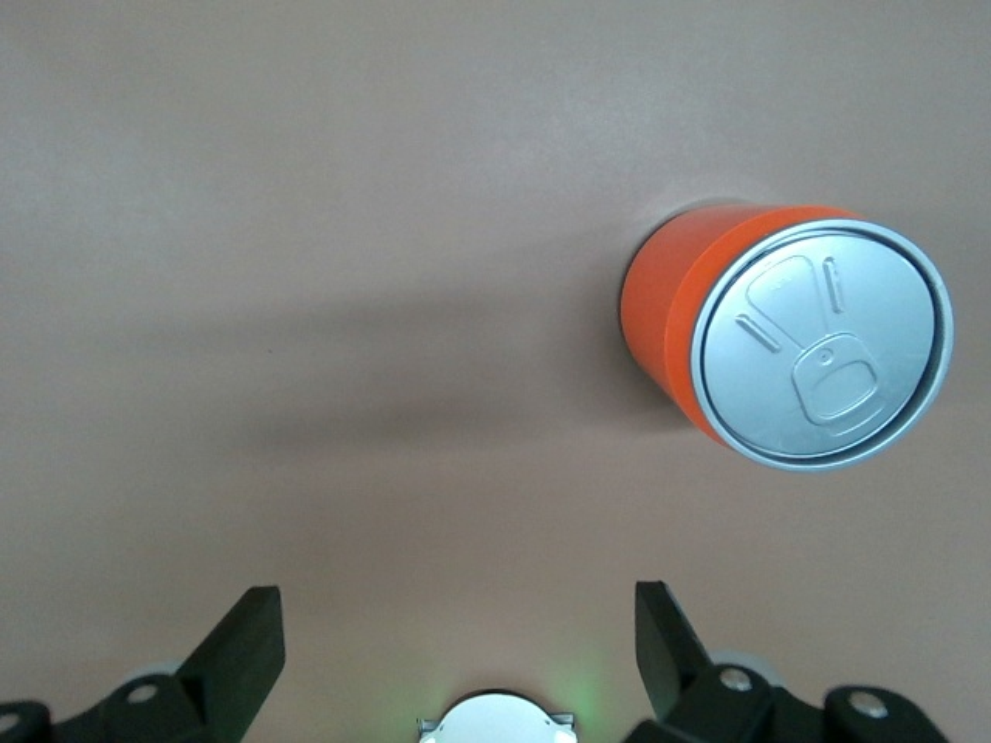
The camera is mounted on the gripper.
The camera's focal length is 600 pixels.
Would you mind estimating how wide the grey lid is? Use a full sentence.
The real-world width of the grey lid is close to 6 in.
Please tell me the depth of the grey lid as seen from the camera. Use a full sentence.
Looking through the camera, the grey lid is about 15 in away.
